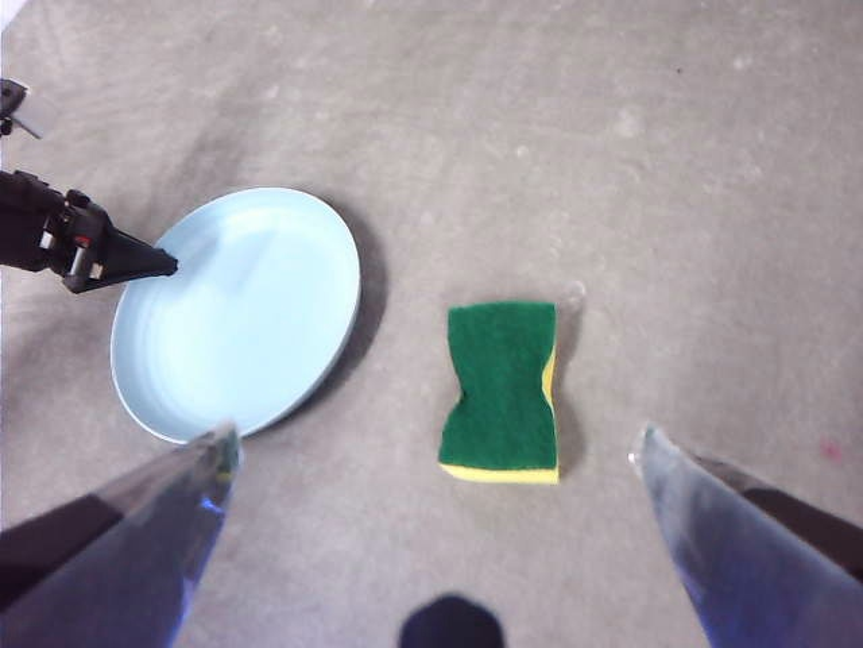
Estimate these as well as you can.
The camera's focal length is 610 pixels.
Find x, y, z, in inches, such that the sponge is at the fingertip point plus (x, y, z) along the camera axes x right, y down, z forward.
=> (1.3, 1.4, 8.0)
